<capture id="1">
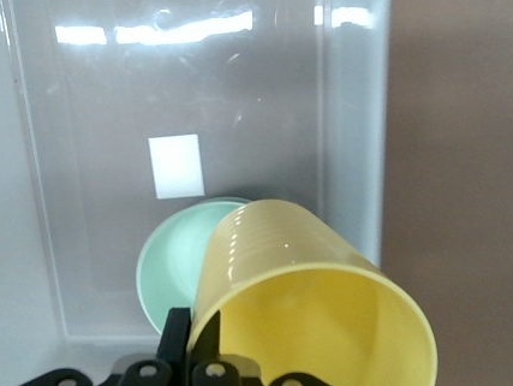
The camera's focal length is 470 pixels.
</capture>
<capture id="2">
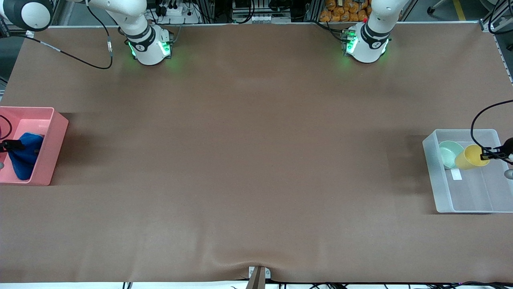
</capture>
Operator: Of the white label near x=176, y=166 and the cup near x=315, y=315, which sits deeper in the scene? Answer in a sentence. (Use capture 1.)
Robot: The white label, it's more distant.
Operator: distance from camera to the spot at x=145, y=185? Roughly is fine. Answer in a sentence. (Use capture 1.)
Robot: It's about 34 centimetres away.
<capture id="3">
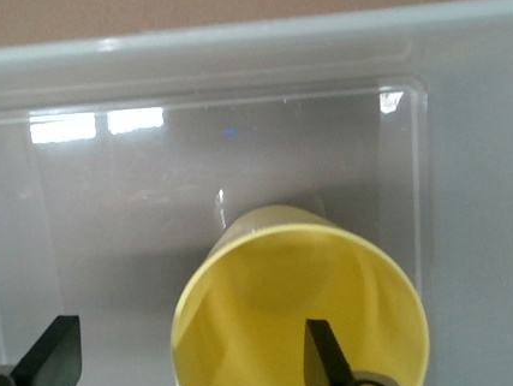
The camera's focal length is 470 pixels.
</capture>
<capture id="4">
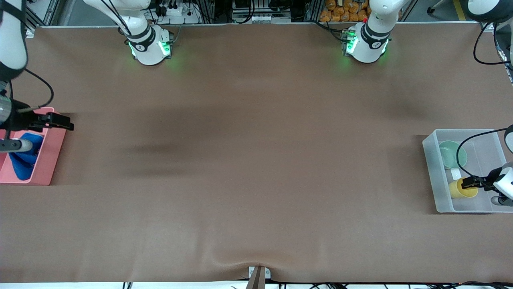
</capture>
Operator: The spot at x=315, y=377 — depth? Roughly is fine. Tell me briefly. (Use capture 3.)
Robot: About 14 centimetres.
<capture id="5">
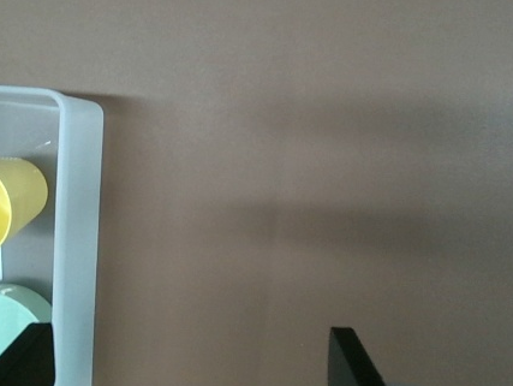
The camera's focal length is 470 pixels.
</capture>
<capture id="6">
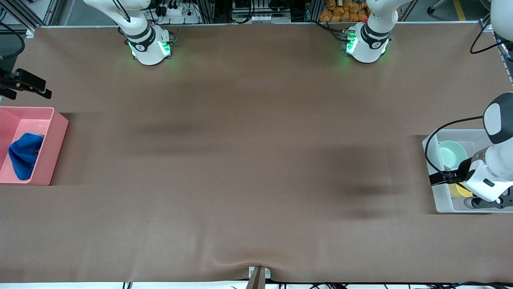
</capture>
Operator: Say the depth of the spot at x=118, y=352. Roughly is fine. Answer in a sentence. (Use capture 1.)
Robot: It's 37 centimetres away.
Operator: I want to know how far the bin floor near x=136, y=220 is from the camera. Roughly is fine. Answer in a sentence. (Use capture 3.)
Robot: It's roughly 22 centimetres from the lens.
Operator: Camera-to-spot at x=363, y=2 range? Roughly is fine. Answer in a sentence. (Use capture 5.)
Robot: That's 38 centimetres.
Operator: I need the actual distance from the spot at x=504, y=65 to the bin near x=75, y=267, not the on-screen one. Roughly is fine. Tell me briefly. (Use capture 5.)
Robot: Around 38 centimetres, point to point.
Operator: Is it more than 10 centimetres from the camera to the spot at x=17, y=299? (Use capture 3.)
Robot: Yep.
